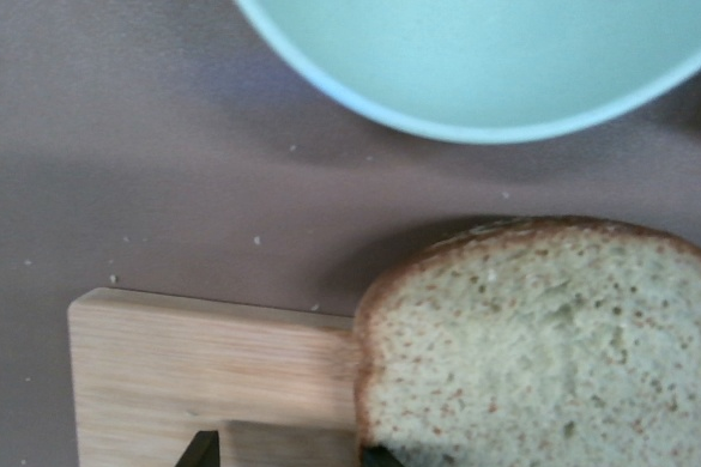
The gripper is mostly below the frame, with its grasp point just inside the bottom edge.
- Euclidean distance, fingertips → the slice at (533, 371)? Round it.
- 9 cm
